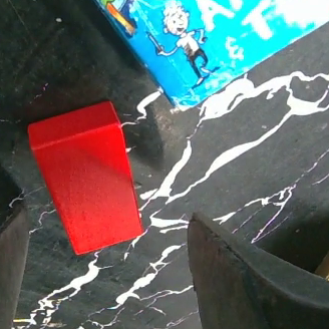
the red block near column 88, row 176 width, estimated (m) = 0.028
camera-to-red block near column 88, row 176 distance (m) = 0.131
